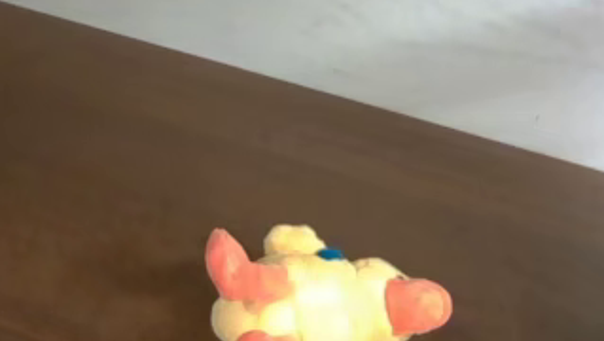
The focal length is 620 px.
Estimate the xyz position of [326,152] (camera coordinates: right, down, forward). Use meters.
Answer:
(0.019, -0.015, 0.532)

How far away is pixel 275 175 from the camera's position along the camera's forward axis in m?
0.481

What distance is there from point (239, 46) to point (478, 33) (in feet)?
0.741

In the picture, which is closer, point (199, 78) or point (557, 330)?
point (557, 330)

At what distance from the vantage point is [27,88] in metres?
0.495

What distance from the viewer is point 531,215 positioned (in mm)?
529

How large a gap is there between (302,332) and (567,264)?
0.278 m

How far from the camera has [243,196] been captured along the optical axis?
445mm

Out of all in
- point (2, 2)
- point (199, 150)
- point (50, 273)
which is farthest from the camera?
point (2, 2)

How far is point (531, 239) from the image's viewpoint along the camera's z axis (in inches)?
19.57

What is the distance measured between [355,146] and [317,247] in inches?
9.09

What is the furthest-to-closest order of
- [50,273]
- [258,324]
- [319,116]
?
[319,116] > [50,273] > [258,324]

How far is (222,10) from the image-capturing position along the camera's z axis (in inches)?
24.22

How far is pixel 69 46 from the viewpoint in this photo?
1.915 ft

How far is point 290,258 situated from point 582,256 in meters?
0.291

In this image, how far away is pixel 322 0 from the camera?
0.598m

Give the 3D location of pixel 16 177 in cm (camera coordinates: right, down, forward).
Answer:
(-19.4, 0.4, 39.2)

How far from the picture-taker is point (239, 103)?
569 mm

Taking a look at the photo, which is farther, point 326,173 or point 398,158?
point 398,158

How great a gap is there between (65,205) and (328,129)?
0.262 m

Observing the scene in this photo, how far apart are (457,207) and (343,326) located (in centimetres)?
24.4

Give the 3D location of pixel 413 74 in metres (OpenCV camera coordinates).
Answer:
(0.105, -0.093, 0.620)

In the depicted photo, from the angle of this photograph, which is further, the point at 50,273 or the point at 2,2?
the point at 2,2
